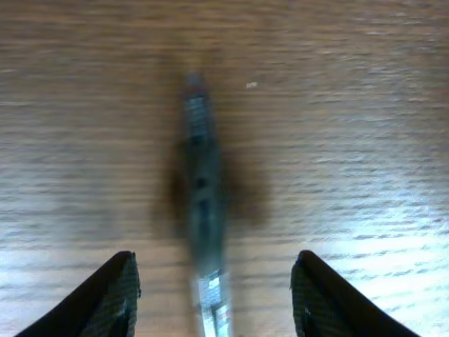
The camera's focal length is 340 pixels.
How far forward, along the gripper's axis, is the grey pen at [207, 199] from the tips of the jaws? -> Around 0.9 cm
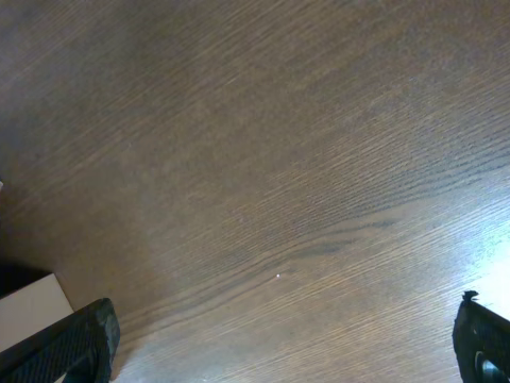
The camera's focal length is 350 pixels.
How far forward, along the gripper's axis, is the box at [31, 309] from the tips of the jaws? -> Around 17.2 cm
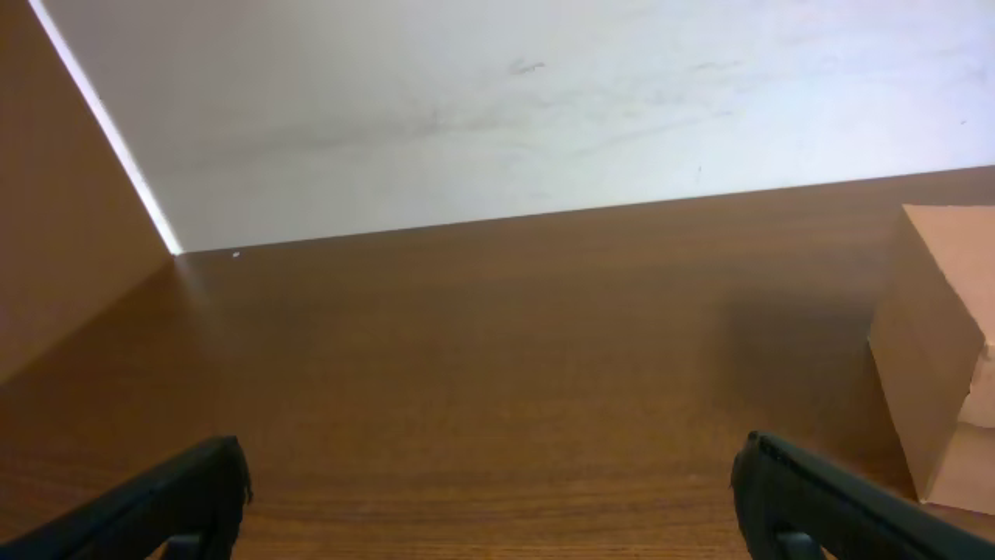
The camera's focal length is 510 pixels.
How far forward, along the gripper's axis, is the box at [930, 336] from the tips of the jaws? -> Around 14.2 cm
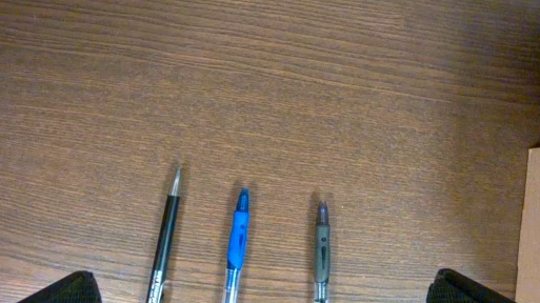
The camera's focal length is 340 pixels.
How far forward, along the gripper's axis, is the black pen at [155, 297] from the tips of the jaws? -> Around 10.5 cm
